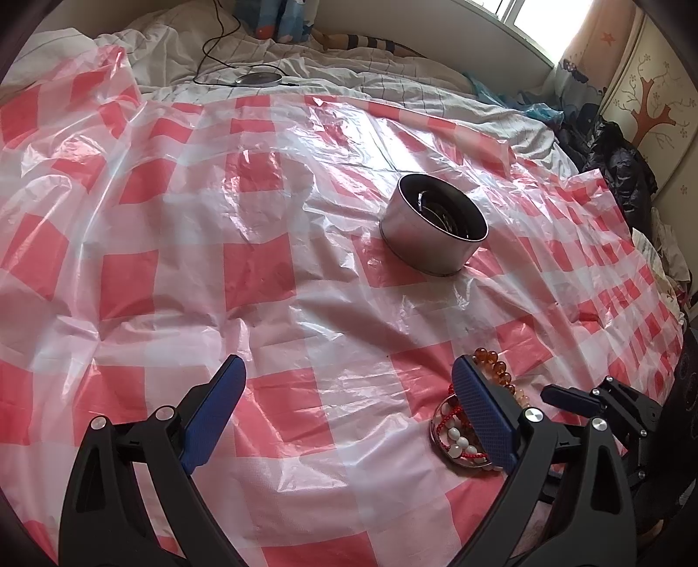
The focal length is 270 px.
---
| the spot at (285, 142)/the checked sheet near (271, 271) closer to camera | checked sheet near (271, 271) |
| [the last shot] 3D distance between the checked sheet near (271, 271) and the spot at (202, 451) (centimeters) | 14.7 |
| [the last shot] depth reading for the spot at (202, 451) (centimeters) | 6.5 |
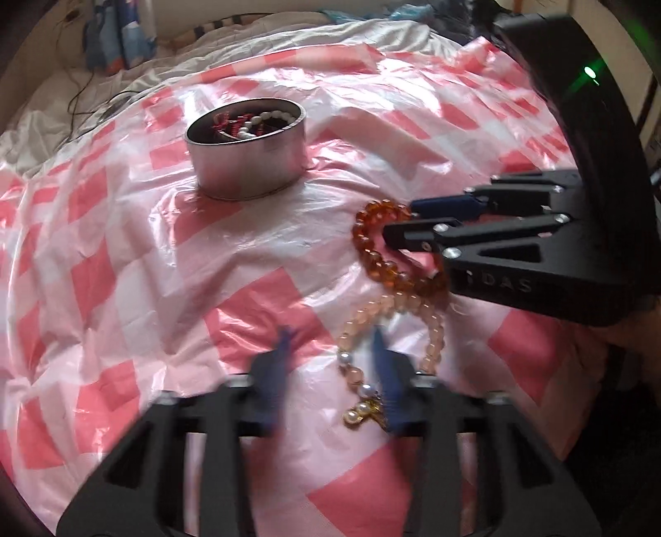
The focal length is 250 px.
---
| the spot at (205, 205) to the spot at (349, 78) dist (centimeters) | 32.7 |
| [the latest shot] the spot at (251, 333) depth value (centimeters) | 12.5 |
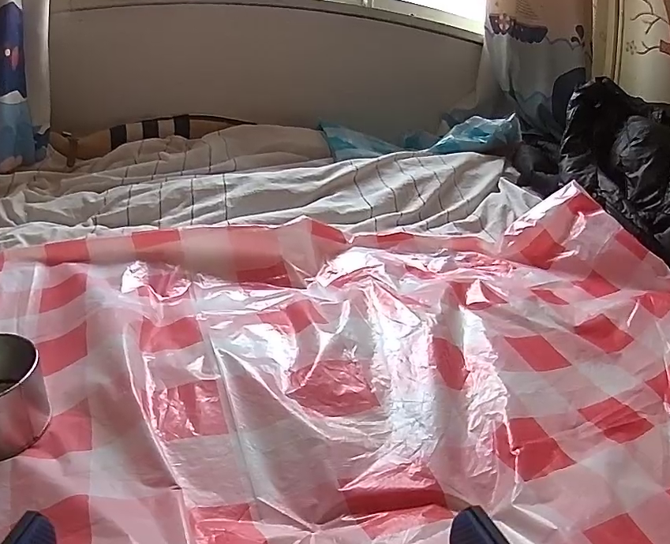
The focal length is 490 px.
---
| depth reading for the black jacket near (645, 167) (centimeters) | 71.2 |
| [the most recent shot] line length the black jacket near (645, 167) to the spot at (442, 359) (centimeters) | 62.4 |
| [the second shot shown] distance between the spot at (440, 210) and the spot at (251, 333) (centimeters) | 13.4 |
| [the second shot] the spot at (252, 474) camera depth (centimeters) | 7.8 |
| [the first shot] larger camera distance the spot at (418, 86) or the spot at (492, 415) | spot at (418, 86) |
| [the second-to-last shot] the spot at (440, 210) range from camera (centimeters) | 14.9 |
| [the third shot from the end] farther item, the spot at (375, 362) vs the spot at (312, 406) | spot at (375, 362) |
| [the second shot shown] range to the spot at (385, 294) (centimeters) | 13.8 |
